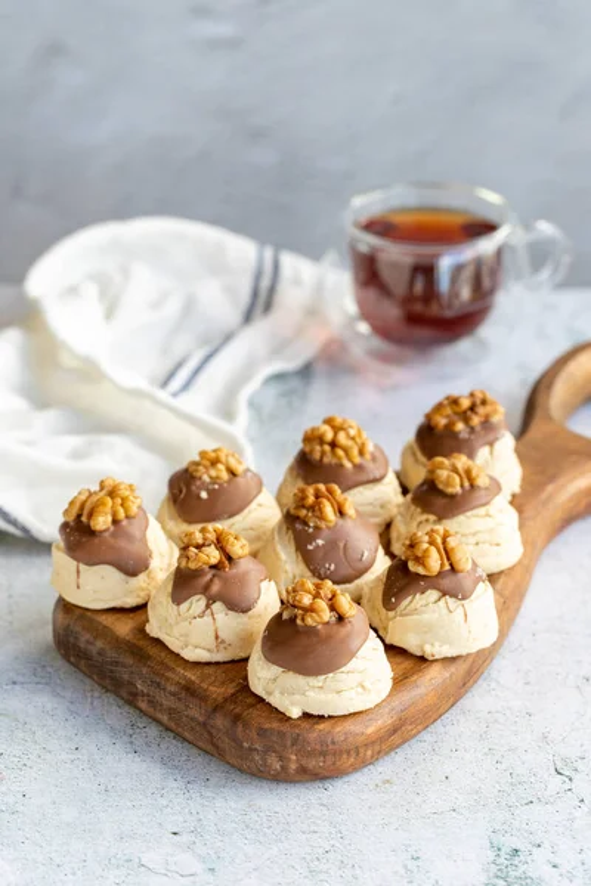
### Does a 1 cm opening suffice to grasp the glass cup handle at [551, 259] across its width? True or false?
False.

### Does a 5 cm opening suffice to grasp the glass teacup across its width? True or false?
False.

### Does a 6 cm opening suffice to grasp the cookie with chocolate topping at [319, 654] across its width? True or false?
True.

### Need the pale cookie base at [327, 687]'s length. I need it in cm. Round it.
5 cm.

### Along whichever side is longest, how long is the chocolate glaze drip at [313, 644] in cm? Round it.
4 cm.

